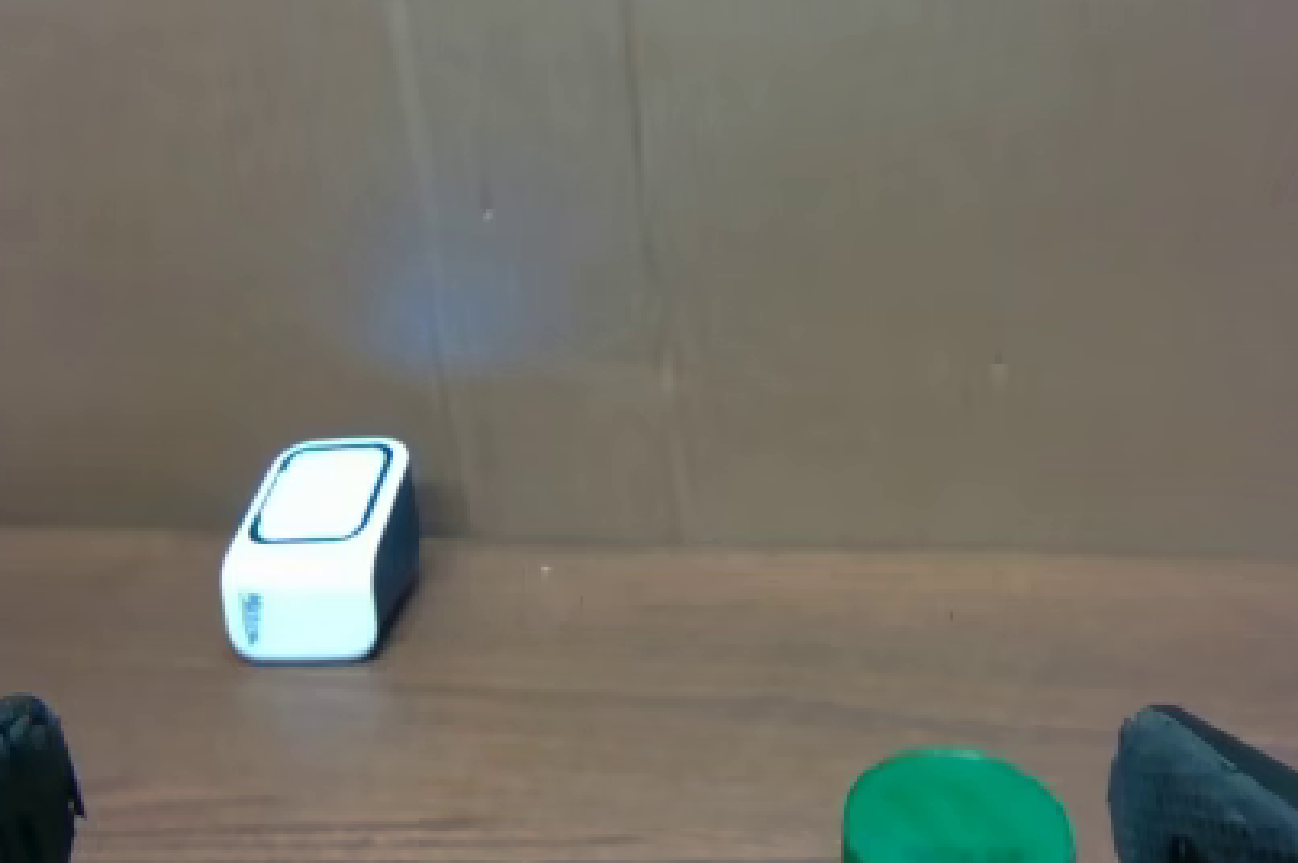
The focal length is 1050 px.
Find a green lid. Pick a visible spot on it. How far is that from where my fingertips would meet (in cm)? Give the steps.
Where the fingertips would meet: pixel (613, 755), depth ≈ 9.5 cm
Green lid: pixel (958, 845), depth ≈ 29.5 cm
Ahead = object depth - fingertip depth = 29.5 - 9.5 = 20.0 cm
Right of the fingertips ≈ 9.7 cm
Down from the fingertips ≈ 9.9 cm
Total distance = sqrt(ahead^2 + right^2 + down^2) = sqrt(20.0^2 + 9.7^2 + 9.9^2) = 24.3 cm
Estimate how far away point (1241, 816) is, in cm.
7.6
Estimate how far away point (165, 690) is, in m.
0.572
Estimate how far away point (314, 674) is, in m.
0.569
